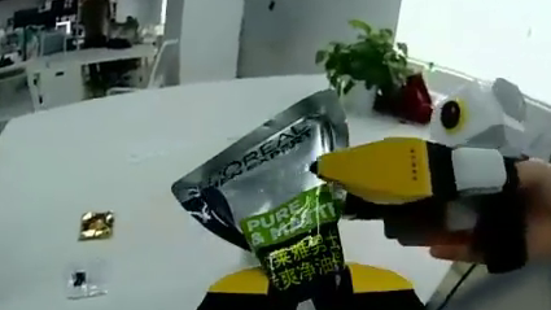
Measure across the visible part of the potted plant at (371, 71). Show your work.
Real size ≈ 27.3 cm
Opposite edges: (345, 43), (393, 95)
Size in the image = sqrt((393 - 345)^2 + (95 - 43)^2) = 71 px
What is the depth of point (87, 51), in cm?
228.4
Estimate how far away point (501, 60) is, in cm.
178.6
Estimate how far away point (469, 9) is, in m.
1.858
